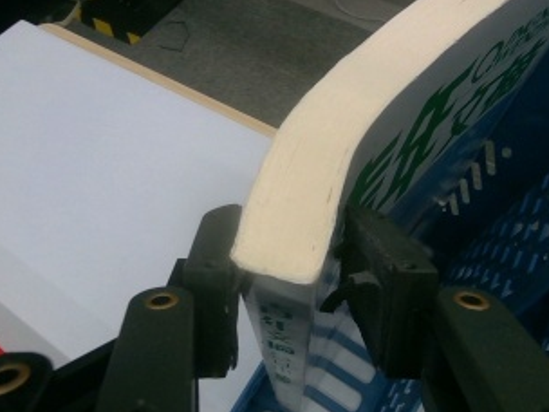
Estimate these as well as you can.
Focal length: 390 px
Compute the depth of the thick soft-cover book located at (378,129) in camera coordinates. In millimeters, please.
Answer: ~87 millimeters
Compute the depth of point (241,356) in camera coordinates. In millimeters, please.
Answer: ~312 millimeters
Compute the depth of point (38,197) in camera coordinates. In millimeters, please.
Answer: ~376 millimeters
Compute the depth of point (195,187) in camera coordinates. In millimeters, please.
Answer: ~385 millimeters
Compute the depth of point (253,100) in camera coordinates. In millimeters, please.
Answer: ~1293 millimeters
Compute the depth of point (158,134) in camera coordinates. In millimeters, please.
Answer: ~414 millimeters
